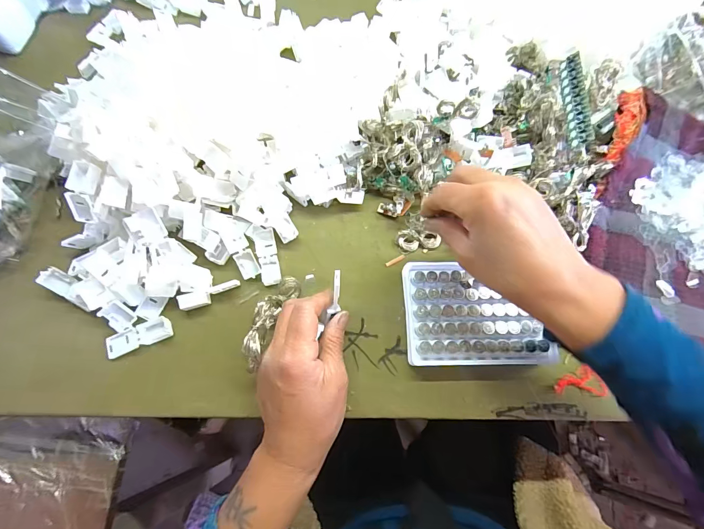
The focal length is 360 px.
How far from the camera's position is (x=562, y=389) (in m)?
0.317

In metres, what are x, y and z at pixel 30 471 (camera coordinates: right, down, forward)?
(-0.283, 0.182, 0.315)

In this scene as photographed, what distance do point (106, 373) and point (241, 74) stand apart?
13.11 inches

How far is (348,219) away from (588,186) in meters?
0.249

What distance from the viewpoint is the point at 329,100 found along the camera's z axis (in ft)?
1.286

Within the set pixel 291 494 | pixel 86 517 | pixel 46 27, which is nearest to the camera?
pixel 291 494

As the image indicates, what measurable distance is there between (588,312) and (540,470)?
0.302 meters

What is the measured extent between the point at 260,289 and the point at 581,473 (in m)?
1.115

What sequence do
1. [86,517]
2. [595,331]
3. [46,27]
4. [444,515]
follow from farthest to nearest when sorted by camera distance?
1. [46,27]
2. [444,515]
3. [86,517]
4. [595,331]

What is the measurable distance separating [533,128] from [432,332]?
0.240 metres

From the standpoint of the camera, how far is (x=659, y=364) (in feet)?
0.678

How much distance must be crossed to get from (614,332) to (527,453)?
297 mm

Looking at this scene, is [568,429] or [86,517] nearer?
[86,517]

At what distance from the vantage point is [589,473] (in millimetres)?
980

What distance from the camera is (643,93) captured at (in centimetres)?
36.9

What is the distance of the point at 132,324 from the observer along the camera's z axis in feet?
1.041

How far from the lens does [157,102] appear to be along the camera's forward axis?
1.136 feet

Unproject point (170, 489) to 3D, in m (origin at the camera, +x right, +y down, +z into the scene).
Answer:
(-0.301, 0.374, 0.594)

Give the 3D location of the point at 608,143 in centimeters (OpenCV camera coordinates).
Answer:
(27.3, -12.9, 38.2)

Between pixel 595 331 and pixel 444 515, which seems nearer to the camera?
pixel 595 331

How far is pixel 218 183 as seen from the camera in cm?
34.0

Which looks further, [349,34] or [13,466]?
[349,34]

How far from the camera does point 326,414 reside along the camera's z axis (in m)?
0.264
